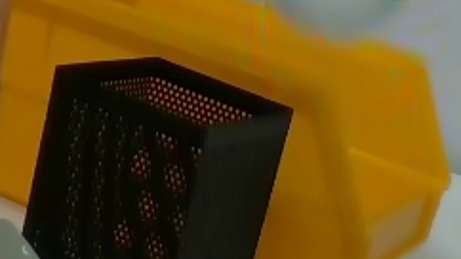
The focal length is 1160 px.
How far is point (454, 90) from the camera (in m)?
0.941
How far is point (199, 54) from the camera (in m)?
0.529
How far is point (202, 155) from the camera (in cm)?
42.1
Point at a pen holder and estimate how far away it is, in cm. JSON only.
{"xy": [157, 164], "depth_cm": 43.1}
